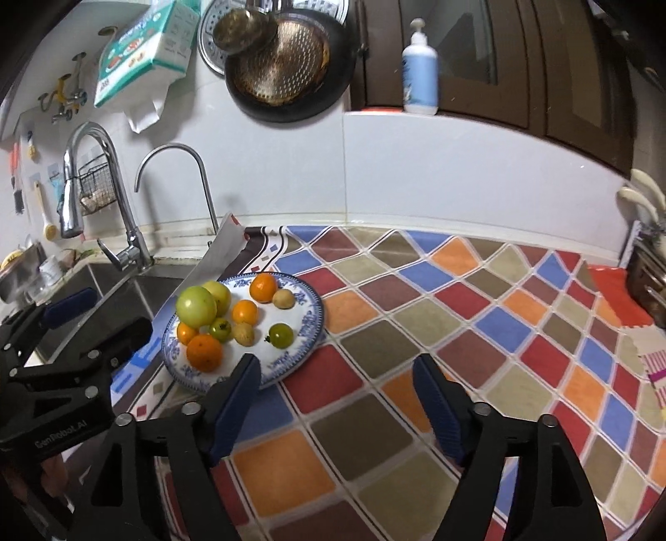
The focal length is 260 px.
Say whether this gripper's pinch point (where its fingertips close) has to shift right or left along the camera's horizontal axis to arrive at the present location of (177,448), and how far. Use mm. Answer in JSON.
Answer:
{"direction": "left", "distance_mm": 47}

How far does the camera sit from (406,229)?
43.2 cm

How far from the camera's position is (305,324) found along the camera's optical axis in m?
0.299

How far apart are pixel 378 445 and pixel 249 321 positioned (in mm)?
203

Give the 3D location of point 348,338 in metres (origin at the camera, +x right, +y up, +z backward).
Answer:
(0.013, -0.060, -0.293)

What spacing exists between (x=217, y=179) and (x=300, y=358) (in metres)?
0.414

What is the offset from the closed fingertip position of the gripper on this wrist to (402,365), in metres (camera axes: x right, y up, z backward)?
(0.068, -0.046, -0.126)

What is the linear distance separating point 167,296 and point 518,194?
69.0cm

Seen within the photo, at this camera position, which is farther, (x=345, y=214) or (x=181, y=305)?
(x=345, y=214)

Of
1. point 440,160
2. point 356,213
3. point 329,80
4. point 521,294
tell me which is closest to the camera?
point 329,80

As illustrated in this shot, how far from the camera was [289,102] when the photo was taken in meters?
0.321

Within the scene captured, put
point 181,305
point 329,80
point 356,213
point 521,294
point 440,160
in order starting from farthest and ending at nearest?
point 356,213 > point 440,160 > point 521,294 > point 329,80 > point 181,305

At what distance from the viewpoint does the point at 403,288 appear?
36.6 cm

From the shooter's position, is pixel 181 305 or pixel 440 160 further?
pixel 440 160

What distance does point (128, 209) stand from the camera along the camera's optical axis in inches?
16.76

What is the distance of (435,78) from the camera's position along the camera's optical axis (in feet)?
0.968

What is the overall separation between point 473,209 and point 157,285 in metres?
0.643

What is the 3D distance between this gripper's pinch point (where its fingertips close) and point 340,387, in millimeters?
126

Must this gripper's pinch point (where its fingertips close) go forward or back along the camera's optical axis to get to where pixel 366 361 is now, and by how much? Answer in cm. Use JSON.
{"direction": "forward", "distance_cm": 13.5}

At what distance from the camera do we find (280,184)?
44.6 centimetres

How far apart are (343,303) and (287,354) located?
0.113 m

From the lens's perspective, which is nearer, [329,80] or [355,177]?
[329,80]

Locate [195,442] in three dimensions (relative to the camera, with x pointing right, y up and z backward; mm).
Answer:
(-41, -45, -57)

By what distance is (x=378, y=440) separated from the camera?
19.0 cm

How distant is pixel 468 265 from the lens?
0.407 meters

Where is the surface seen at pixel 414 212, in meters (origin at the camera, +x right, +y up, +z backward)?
(0.140, 0.134, -0.435)

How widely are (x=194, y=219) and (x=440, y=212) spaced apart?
1.732 ft
